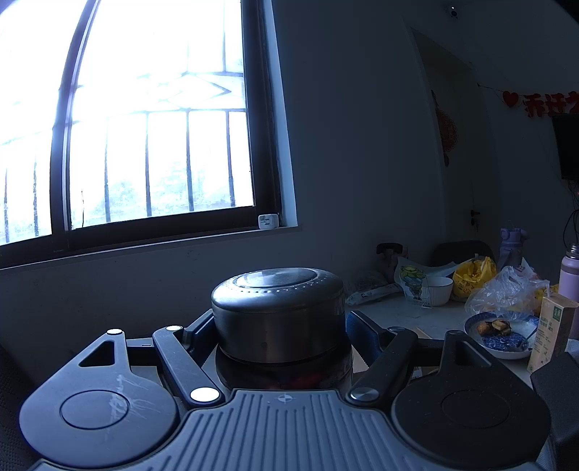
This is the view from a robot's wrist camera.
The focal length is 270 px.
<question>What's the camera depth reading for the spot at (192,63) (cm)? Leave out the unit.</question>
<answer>77.6</answer>
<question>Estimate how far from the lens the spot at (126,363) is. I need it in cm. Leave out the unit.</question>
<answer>7.2</answer>
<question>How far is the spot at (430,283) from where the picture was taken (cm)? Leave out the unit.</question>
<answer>65.1</answer>
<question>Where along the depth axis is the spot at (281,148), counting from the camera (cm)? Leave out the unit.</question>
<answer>82.3</answer>
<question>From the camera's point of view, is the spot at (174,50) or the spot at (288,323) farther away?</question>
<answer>spot at (174,50)</answer>
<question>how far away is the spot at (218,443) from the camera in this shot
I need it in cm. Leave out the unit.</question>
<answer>4.6</answer>
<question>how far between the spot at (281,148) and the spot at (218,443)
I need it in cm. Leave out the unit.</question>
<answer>86.5</answer>
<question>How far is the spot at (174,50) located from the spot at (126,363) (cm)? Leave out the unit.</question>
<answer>110.3</answer>
